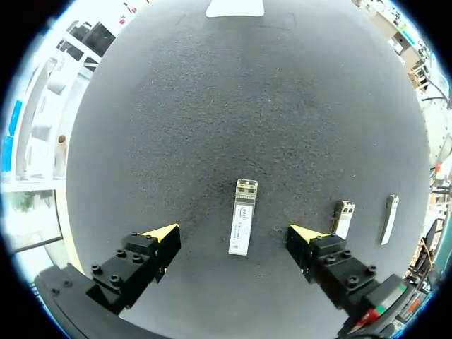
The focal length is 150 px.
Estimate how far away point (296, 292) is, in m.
0.10
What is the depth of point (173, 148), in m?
0.11
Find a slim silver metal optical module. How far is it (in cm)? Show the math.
Location: (247, 187)
Opposite edges: (233, 215), (251, 218)
Span in the image = sqrt((251 - 233)^2 + (218 - 215)^2) = 18 px
Physical span: about 1.3 cm
Distance = focal length * physical span / span in the image = 150 * 1.3 / 18 = 10.8 cm
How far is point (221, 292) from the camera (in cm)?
10.6
